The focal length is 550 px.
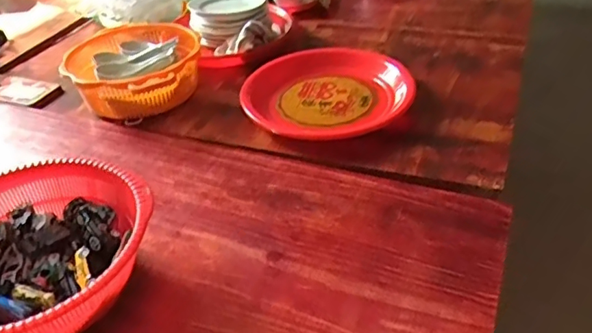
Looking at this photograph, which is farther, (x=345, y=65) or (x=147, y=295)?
(x=345, y=65)

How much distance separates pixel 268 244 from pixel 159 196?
17.1cm

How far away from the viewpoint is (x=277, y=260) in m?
0.600

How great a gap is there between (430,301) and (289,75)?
0.471 m

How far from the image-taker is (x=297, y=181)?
700 millimetres

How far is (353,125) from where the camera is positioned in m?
0.792

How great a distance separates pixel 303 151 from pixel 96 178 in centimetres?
26.6

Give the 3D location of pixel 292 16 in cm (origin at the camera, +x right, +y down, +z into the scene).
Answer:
(-0.6, -29.9, 108.6)

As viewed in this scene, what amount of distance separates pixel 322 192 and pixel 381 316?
0.195m

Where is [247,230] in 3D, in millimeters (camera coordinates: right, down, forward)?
(-58, 75, 641)

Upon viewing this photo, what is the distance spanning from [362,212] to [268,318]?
17.9 centimetres

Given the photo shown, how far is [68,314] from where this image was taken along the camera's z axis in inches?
18.76

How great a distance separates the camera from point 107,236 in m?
0.566

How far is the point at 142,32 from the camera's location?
985mm

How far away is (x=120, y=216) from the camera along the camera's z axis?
0.611 m

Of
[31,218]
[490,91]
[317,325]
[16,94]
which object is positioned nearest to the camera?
[317,325]

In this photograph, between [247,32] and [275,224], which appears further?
[247,32]

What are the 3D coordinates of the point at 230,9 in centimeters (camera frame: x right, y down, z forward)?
(-11.8, -28.3, 98.1)

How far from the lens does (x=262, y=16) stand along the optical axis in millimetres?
1000

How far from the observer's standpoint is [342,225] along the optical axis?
0.630 m

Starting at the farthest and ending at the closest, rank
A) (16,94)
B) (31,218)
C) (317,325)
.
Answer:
(16,94)
(31,218)
(317,325)

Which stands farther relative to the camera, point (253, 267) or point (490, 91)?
point (490, 91)

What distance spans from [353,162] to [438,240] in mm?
169
